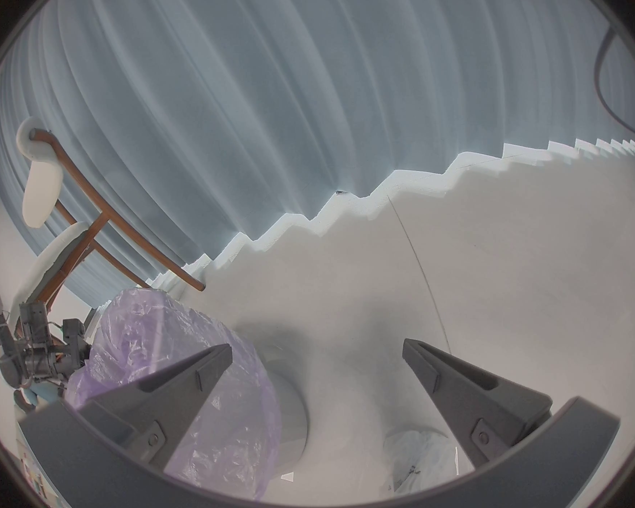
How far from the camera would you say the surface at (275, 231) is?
23.2 inches
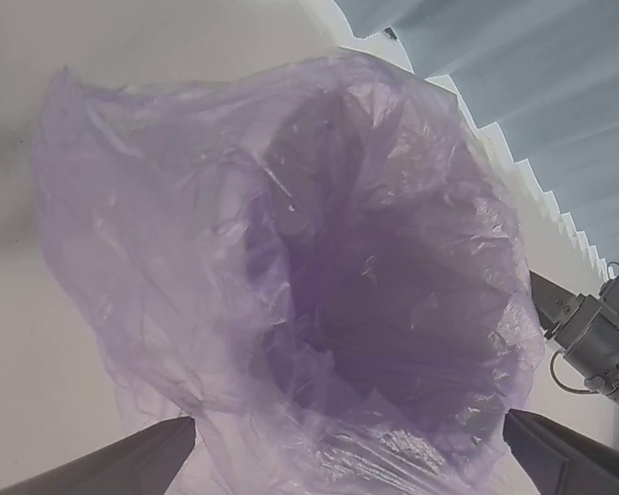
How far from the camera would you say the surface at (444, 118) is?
7.4 inches
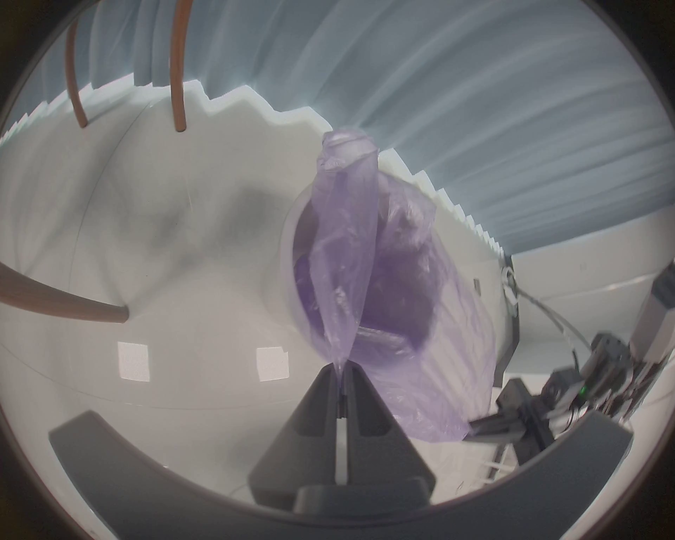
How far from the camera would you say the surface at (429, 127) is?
19.8 inches
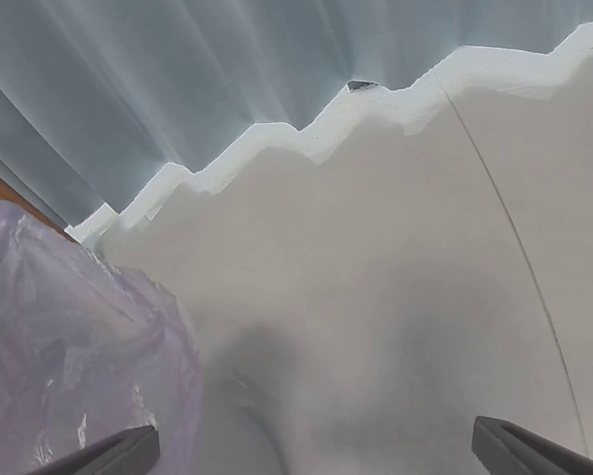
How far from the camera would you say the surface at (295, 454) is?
9.4 inches
